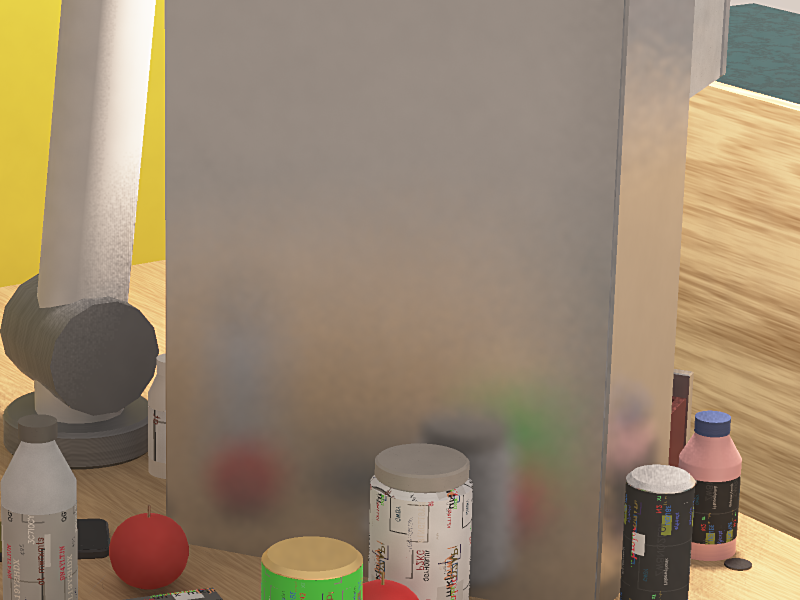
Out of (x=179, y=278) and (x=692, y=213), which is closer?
(x=179, y=278)

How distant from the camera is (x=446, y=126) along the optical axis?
200.3cm

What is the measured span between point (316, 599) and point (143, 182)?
3.847 ft

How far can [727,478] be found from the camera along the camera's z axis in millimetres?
2168

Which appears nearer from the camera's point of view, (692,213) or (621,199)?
(621,199)

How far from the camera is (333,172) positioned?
2.05m

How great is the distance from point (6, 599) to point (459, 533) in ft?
1.17

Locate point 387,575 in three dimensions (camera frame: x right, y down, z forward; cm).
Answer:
(-1.0, 21.4, 202.8)

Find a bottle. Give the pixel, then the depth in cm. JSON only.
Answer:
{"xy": [713, 486], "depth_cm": 216.7}

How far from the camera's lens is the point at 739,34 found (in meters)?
7.86

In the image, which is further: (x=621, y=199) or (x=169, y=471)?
(x=169, y=471)

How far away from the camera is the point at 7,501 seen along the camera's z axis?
199.6 cm

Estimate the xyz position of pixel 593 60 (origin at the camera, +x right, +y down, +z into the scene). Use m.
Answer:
(0.144, -0.178, 1.943)

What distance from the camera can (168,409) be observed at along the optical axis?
216.7cm

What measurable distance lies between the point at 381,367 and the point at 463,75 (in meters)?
0.25

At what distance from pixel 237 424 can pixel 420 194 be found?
266 millimetres

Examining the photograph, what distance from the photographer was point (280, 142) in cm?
206.1

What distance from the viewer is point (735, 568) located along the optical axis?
85.33 inches
